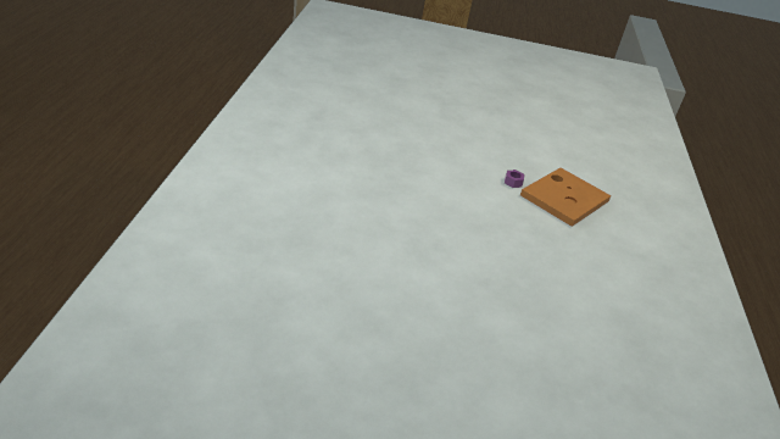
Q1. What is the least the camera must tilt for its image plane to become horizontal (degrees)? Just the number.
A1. 53

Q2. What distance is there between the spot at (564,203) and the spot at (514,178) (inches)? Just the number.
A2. 3

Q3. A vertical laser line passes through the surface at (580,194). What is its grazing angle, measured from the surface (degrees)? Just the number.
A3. 89

